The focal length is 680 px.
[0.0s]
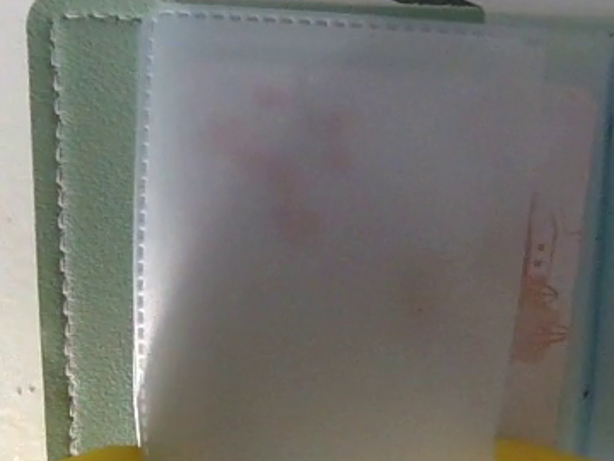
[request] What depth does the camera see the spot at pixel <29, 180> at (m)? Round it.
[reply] That's 0.10 m.
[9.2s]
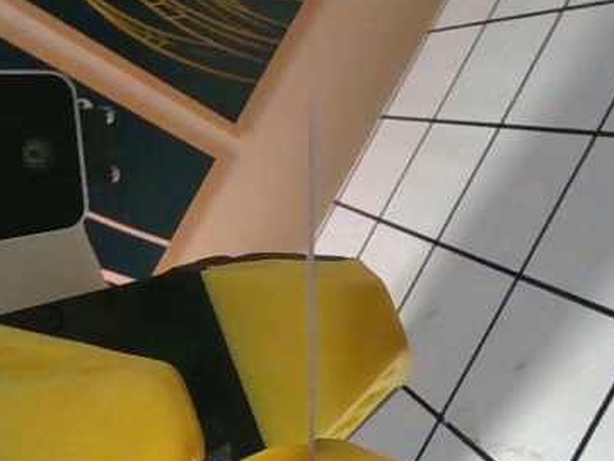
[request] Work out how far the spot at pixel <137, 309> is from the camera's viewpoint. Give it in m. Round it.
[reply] Close to 0.18 m.
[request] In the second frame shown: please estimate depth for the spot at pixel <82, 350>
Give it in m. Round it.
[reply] 0.11 m from the camera.
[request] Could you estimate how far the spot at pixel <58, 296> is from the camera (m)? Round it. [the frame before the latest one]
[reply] That's 0.09 m.
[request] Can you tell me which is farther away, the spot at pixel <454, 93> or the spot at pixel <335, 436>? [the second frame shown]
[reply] The farther one is the spot at pixel <454, 93>.
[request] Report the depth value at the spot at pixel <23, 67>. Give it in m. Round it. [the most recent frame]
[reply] 0.66 m.
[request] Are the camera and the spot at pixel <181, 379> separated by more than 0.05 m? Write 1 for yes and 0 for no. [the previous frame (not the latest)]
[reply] 1
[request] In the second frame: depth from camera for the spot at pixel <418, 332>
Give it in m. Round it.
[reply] The spot at pixel <418, 332> sits about 0.48 m away.
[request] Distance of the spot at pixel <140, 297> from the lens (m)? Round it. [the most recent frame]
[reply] Maybe 0.18 m.
